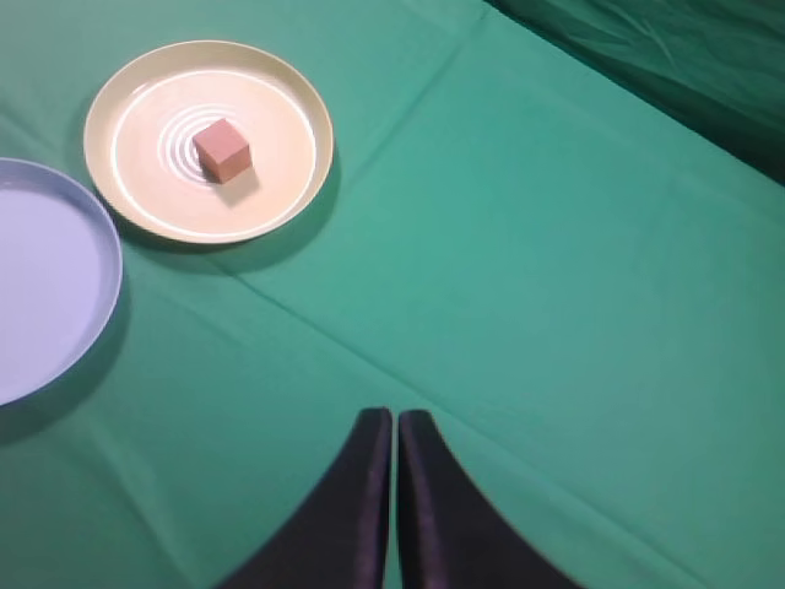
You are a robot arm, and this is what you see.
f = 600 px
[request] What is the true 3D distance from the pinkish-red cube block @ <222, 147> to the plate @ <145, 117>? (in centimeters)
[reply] 8.4
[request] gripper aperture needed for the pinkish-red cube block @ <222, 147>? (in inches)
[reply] 1.5
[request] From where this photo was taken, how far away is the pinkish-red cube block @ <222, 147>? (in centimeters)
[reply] 45.9
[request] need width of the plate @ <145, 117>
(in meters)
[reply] 0.188
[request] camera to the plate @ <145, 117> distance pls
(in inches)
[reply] 19.3
